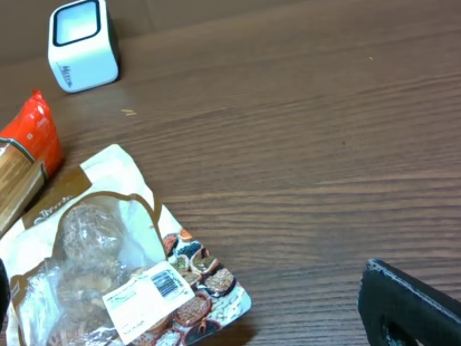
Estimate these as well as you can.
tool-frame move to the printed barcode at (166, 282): left by 1.0 cm, then down by 10.0 cm, then forward by 9.8 cm
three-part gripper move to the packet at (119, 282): left by 4.1 cm, then down by 11.0 cm, then forward by 10.7 cm
